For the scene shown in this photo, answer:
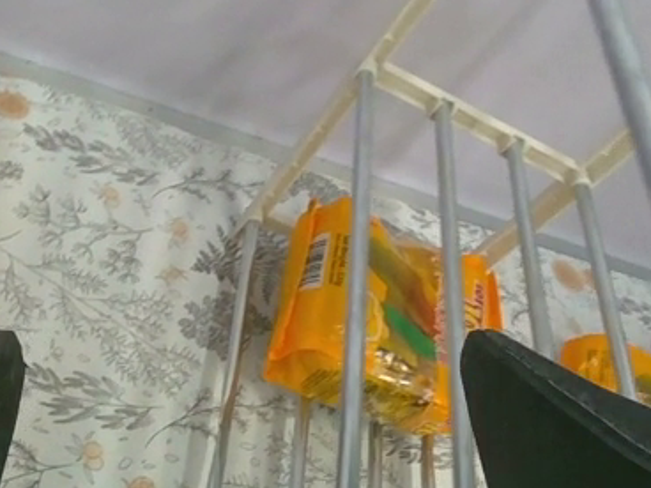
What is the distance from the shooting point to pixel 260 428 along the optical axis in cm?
51.6

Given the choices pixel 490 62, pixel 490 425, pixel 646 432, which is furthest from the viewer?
pixel 490 62

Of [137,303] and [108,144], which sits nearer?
[137,303]

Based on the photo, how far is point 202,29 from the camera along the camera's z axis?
0.60m

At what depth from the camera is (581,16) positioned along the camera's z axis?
0.63 m

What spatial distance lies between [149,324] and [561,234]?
19.84 inches

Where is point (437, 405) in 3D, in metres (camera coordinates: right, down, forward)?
(0.072, 0.105, 0.504)

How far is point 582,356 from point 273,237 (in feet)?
0.99

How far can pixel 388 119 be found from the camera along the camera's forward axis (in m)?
0.69

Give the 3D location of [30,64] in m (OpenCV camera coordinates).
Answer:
(-0.240, -0.146, 0.598)

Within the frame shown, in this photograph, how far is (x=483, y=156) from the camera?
0.75m

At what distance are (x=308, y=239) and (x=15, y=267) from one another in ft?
0.65

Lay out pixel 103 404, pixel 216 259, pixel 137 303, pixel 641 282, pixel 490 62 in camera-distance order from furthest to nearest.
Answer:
1. pixel 641 282
2. pixel 490 62
3. pixel 216 259
4. pixel 137 303
5. pixel 103 404

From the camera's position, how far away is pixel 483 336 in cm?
14.2

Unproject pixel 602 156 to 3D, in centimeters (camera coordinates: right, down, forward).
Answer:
(18.2, -5.8, 52.1)

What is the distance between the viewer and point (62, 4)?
0.57 m

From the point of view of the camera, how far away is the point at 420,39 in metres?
0.63

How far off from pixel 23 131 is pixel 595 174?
1.346ft

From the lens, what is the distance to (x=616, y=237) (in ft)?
2.85

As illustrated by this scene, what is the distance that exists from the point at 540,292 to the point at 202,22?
0.34m

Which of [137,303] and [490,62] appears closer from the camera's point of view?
[137,303]
